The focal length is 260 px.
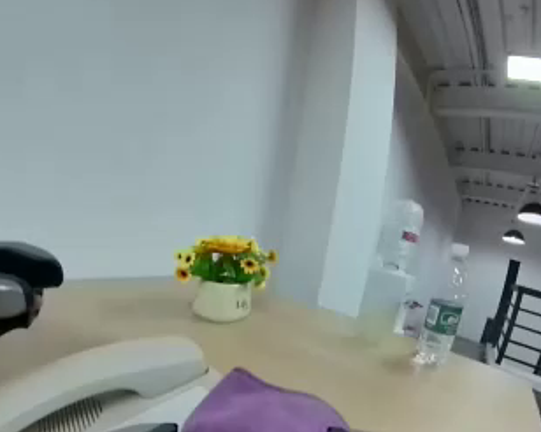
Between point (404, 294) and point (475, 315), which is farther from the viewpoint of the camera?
point (475, 315)

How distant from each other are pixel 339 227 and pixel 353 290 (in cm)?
40.2

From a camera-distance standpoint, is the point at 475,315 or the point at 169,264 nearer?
the point at 169,264

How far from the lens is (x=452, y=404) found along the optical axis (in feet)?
0.90

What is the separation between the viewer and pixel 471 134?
12.053 ft

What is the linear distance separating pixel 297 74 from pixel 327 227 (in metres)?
0.77

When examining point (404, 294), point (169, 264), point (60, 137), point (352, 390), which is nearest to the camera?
point (352, 390)

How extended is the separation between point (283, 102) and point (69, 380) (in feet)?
4.34

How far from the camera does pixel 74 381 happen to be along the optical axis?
11.4 cm

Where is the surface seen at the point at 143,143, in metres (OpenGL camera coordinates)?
(-0.390, 0.245, -0.813)

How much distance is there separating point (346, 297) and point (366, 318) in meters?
0.85

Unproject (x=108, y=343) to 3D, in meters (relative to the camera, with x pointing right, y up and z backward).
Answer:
(-0.244, -0.175, -0.319)

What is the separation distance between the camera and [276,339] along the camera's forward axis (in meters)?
0.44

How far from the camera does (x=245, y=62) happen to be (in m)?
1.10

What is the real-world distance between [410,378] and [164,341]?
39.2 cm

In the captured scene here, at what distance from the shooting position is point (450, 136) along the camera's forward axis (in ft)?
12.91

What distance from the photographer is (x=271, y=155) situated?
1226 mm

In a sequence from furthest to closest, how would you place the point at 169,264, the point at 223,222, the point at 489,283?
the point at 489,283
the point at 223,222
the point at 169,264

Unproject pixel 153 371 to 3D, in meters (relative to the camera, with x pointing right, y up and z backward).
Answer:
(-0.078, -0.099, -0.144)

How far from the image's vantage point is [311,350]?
0.41 meters

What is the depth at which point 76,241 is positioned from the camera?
658 mm

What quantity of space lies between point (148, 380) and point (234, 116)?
105.9 cm

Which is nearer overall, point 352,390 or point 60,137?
point 352,390
